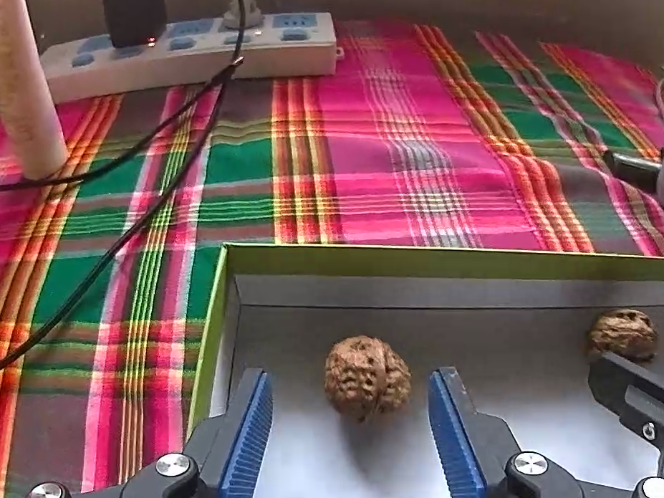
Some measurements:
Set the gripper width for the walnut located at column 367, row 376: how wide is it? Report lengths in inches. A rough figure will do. 1 inch
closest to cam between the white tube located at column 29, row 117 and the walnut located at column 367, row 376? the walnut
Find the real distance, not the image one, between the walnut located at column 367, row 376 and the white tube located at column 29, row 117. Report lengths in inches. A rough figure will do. 9 inches
